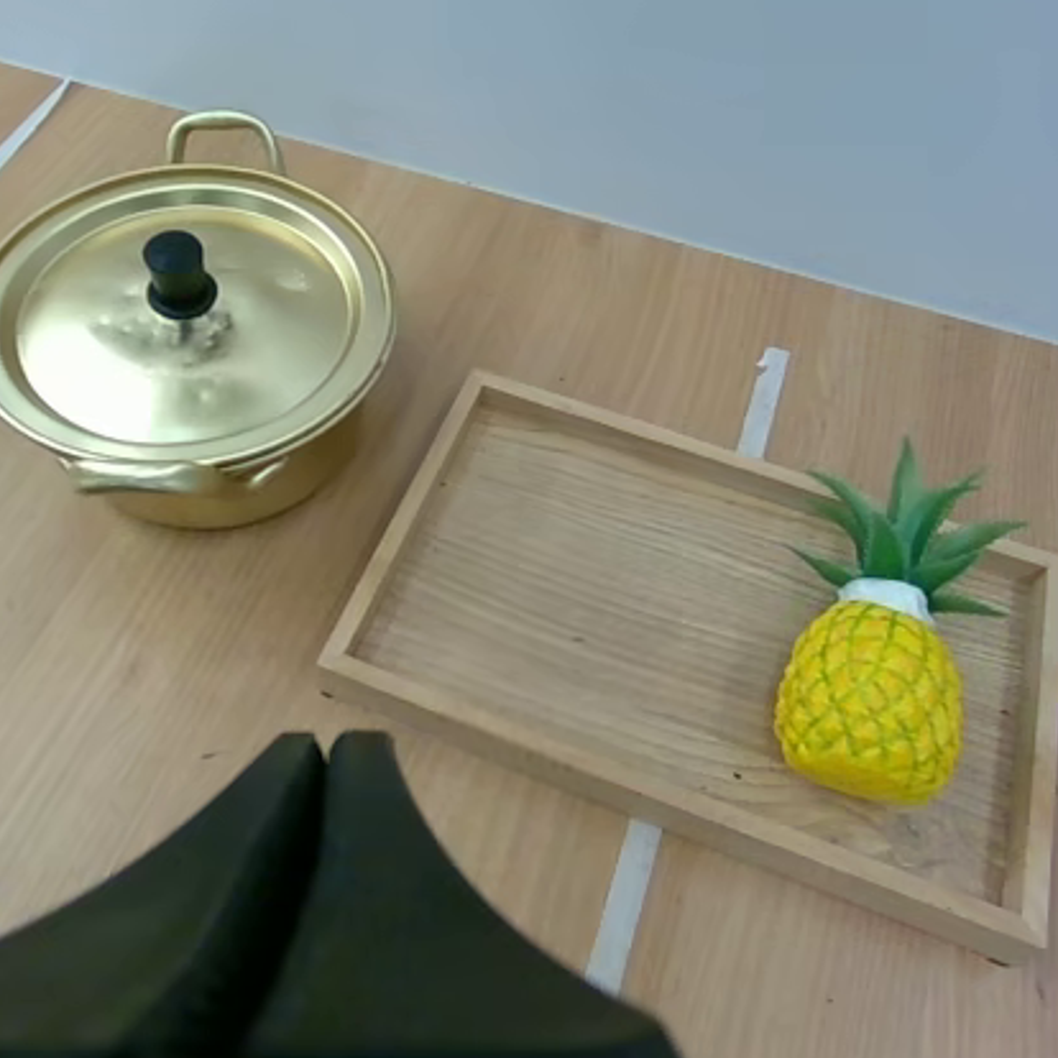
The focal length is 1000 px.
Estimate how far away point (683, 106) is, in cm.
47.7
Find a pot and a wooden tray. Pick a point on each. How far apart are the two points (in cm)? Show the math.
Pot: at (185, 325), depth ≈ 39.3 cm
Wooden tray: at (581, 601), depth ≈ 40.5 cm
Offset in the image plane ≈ 19.3 cm
Depth offset = 40.5 - 39.3 = 1.2 cm
Straight-line distance = √(offset in the image plane² + depth offset²) = √(19.3² + 1.2²) = 19.3 cm
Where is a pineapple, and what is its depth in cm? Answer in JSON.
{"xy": [872, 716], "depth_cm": 32.0}
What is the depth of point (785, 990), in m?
0.331
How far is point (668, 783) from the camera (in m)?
0.349
